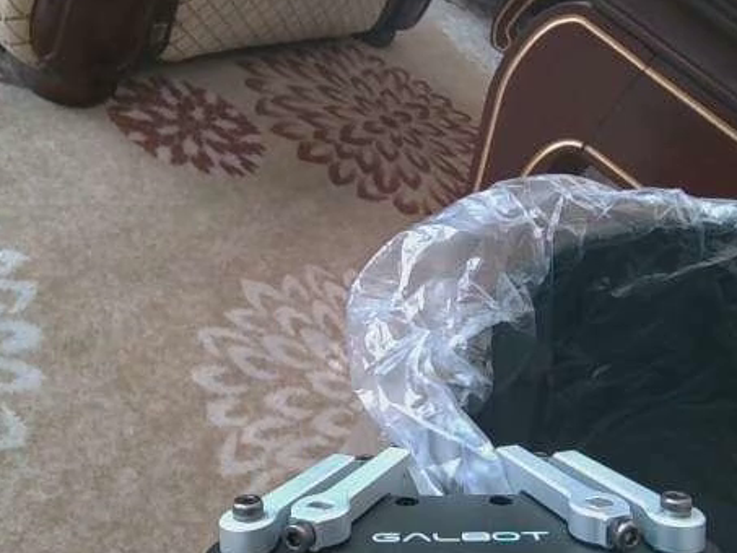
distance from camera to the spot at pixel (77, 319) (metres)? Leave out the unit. 0.606
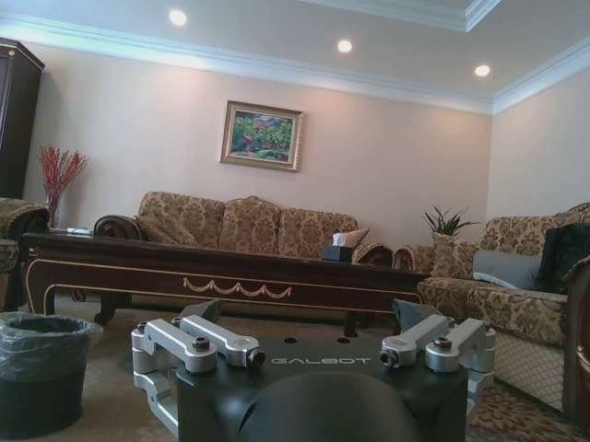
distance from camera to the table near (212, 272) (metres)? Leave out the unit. 1.486
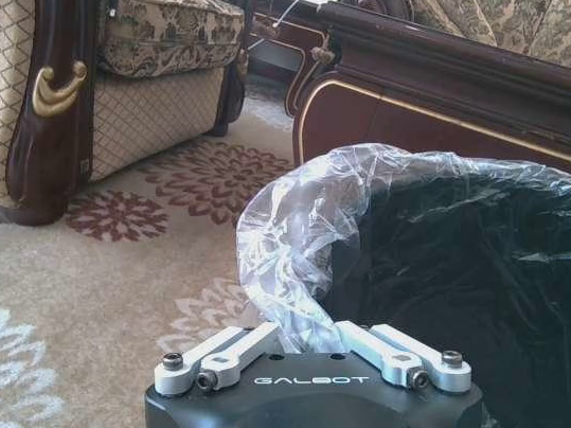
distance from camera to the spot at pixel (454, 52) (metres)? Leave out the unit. 0.554
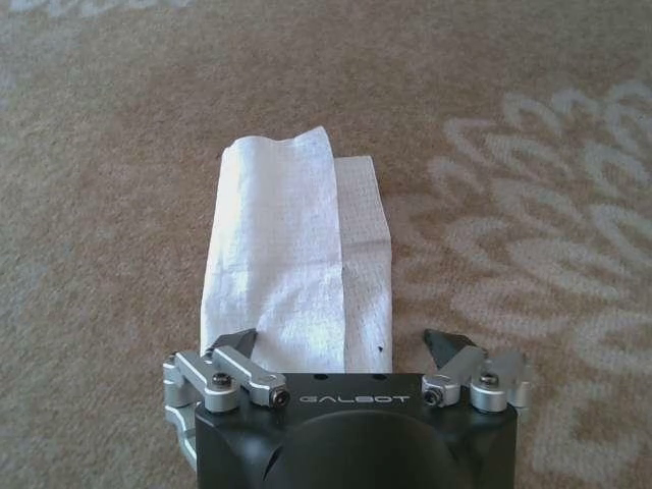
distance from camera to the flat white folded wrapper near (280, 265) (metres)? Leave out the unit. 0.227
